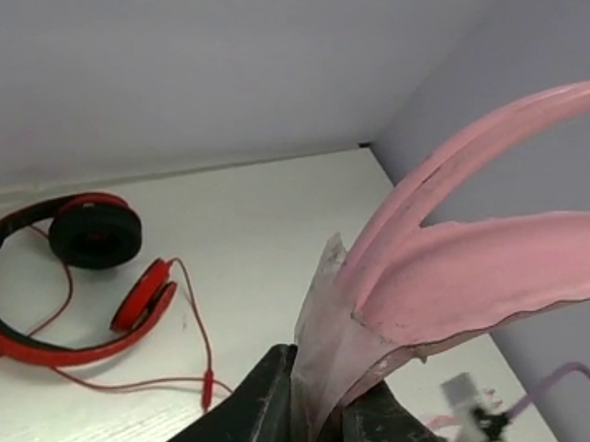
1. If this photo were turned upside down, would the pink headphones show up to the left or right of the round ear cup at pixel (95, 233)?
left
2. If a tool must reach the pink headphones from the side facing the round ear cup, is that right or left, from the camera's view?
left
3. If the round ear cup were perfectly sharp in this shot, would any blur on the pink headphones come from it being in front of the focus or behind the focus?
in front of the focus
